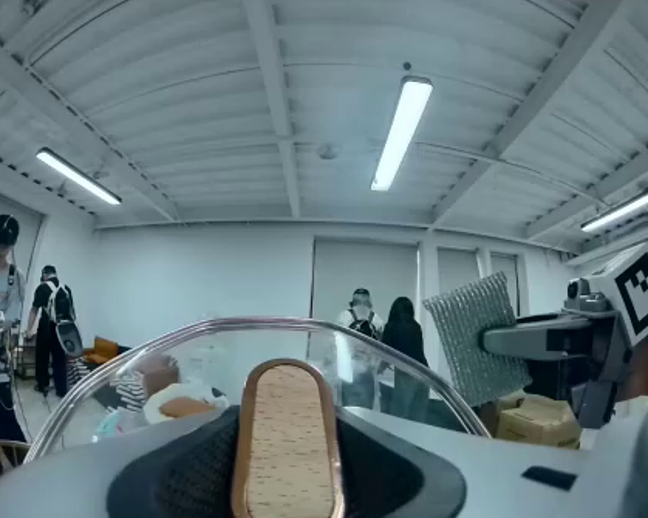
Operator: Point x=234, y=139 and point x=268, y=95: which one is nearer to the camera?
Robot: Point x=268, y=95.
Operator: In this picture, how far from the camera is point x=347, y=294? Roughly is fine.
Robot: 3.2 metres.
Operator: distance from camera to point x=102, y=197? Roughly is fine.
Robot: 2.0 metres.
